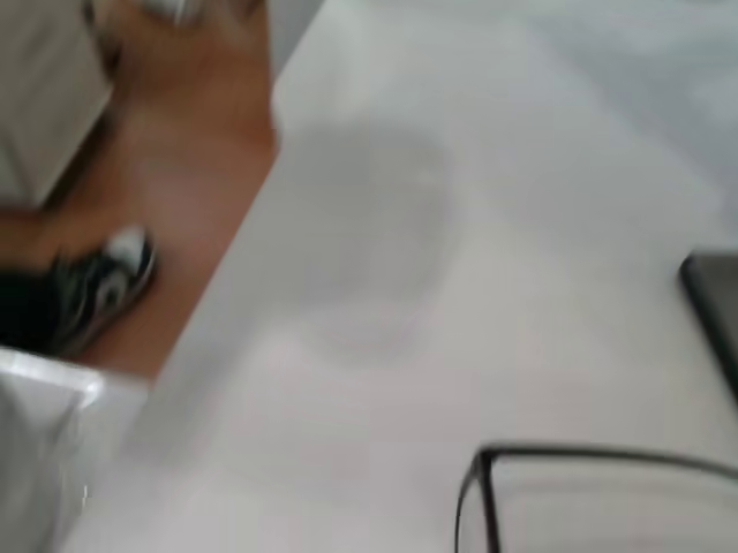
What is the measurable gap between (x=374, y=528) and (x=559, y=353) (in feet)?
0.43

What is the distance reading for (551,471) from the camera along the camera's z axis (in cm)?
32.1

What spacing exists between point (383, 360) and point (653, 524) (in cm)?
14.1

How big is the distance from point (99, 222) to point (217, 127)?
33.2cm

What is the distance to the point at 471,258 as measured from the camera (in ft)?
1.26

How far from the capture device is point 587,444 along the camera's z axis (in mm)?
331

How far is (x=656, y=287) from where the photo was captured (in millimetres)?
391

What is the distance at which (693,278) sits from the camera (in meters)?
0.38

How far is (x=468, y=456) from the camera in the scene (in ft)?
1.05

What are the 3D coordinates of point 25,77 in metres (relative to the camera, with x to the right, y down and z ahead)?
(-0.551, -0.317, 1.108)

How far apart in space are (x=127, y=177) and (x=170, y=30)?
475 millimetres

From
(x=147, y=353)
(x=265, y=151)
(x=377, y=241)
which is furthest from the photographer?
(x=265, y=151)

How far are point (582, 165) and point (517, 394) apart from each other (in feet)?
0.57

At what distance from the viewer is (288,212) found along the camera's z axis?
38.4cm

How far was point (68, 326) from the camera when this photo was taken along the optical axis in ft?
3.52

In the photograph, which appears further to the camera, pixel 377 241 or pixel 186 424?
pixel 377 241

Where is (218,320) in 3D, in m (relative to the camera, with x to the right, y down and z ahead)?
(-0.077, 0.020, 0.339)

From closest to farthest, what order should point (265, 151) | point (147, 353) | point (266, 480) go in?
1. point (266, 480)
2. point (147, 353)
3. point (265, 151)

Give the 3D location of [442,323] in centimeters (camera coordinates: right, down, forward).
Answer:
(3.4, 2.3, 35.8)

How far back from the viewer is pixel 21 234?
4.043ft

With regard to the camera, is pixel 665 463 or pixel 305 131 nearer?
pixel 665 463

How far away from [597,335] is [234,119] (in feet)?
4.09

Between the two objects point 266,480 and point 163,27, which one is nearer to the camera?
point 266,480
